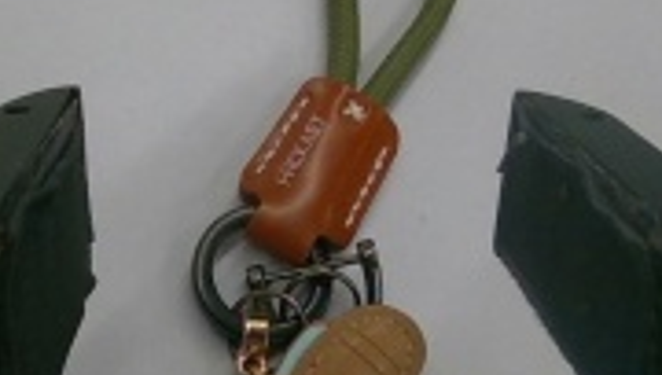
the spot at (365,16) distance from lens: 7.8 inches
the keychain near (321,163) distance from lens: 6.4 inches
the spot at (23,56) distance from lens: 6.4 inches
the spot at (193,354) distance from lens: 5.9 inches
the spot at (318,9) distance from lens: 7.6 inches
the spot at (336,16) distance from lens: 7.5 inches
